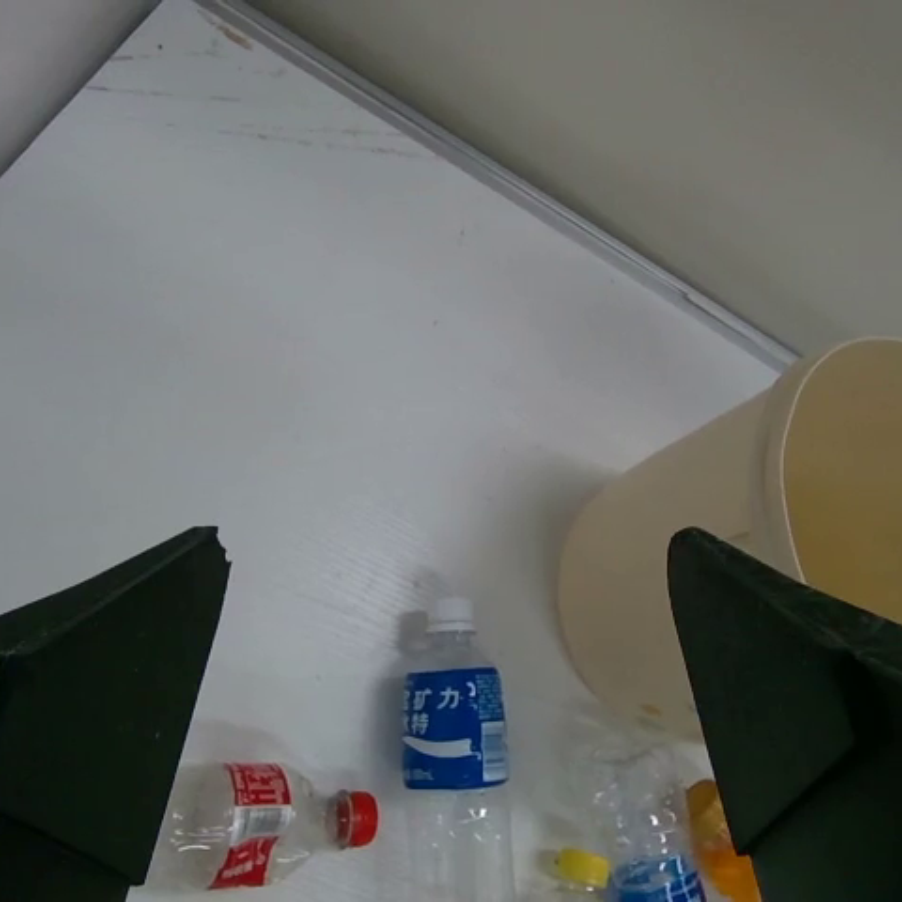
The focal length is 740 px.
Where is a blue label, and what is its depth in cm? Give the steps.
Location: (453, 713)
Edge pixels: (449, 671), (456, 788)
Size in pixels = √((456 − 449)² + (788 − 671)²) = 117 px
True size ≈ 6.5 cm
Distance from the camera = focal length × true size ÷ size in pixels = 740 × 6.5 ÷ 117 = 41.1 cm
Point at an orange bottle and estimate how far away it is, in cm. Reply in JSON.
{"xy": [728, 869], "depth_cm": 50.6}
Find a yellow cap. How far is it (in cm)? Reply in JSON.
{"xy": [577, 865], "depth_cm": 46.5}
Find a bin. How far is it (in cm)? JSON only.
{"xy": [874, 474], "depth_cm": 51.2}
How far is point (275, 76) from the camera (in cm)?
59.2
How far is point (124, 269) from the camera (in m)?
0.491
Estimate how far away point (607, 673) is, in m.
0.507
